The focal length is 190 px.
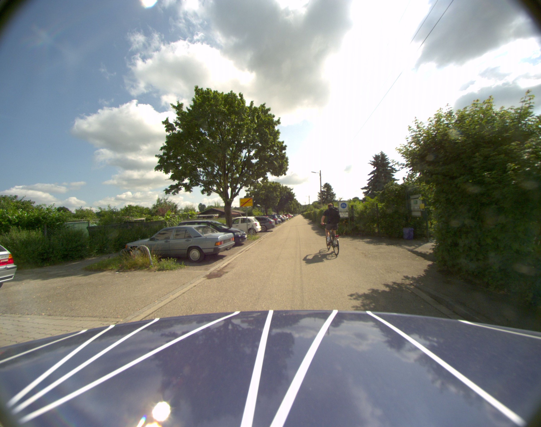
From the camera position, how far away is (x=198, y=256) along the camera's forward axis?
22.6 feet

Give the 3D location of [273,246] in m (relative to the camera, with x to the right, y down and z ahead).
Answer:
(0.09, 1.68, 10.18)

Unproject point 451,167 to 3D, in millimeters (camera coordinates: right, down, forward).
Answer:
(3503, -933, 3692)

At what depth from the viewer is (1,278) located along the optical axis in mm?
4263

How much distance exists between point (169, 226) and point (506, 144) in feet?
55.7

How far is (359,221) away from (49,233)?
15027 mm

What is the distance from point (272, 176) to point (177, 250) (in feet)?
27.2

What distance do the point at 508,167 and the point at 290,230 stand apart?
15.8 meters

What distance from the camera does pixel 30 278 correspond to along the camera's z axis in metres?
6.17

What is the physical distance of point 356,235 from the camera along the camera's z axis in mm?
11444

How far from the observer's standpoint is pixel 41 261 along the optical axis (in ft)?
23.6

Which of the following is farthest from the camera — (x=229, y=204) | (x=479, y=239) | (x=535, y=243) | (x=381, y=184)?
(x=381, y=184)

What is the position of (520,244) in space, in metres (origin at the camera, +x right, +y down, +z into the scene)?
(3.67, 0.43, 2.80)

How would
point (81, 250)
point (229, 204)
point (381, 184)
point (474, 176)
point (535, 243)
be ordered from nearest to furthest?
1. point (535, 243)
2. point (474, 176)
3. point (81, 250)
4. point (229, 204)
5. point (381, 184)

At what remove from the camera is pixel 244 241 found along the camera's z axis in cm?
1083

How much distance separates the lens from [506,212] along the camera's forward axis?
112 inches

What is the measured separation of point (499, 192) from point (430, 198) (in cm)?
165

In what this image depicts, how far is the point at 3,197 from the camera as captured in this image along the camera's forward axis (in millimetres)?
16956

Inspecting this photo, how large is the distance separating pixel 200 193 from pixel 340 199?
45670 mm

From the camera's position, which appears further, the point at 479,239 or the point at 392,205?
the point at 392,205

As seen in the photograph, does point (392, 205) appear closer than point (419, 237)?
No

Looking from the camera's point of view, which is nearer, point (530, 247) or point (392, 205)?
point (530, 247)

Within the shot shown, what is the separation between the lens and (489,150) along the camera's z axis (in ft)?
10.2
